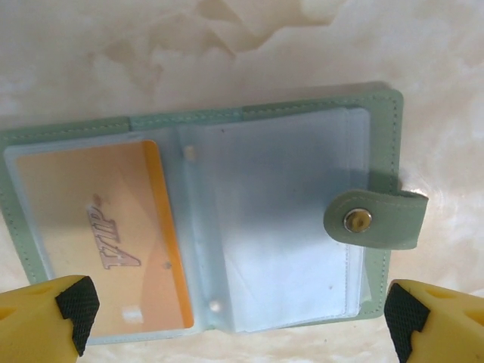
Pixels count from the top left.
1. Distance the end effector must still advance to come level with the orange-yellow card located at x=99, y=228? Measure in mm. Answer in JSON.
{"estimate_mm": 38}
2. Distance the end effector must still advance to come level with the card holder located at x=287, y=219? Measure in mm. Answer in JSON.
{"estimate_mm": 38}
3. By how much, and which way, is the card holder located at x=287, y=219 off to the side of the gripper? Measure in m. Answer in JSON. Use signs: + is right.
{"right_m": 0.021}
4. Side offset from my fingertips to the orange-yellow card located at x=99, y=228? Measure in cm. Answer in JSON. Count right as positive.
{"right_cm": -6.1}
